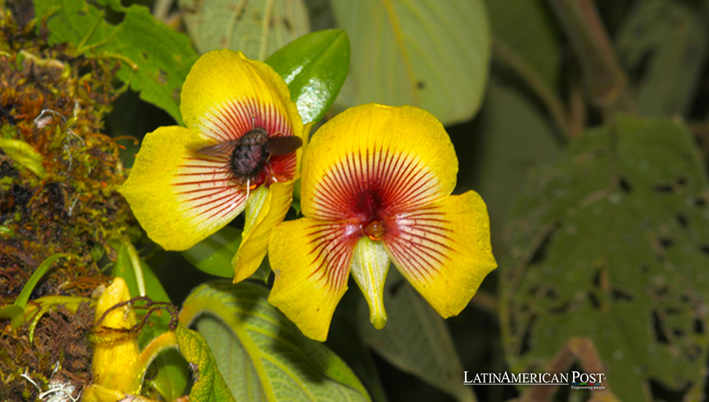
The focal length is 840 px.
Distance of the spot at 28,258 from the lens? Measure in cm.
Roughly 11.6 centimetres.
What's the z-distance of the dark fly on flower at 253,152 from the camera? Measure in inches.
Roughly 4.4 inches.
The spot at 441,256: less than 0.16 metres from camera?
Yes.
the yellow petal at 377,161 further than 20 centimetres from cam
No.
